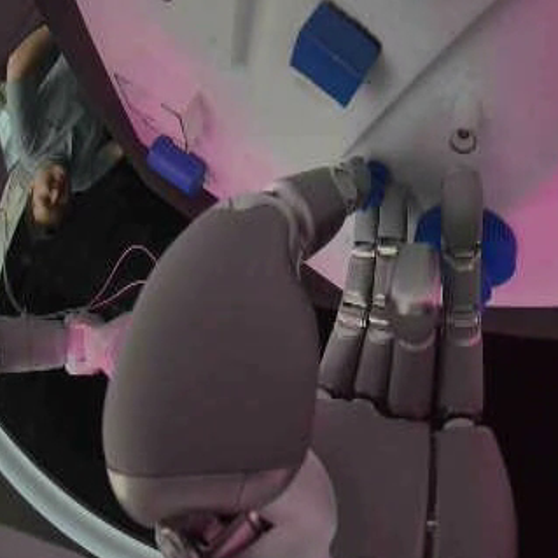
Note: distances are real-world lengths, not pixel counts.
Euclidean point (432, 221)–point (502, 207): 3.6 centimeters.
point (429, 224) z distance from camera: 10.5 centimeters.
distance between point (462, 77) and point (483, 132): 2.0 centimeters.
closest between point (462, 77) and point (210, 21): Point (462, 77).
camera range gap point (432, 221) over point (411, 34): 5.6 centimeters.
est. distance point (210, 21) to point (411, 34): 8.5 centimeters.
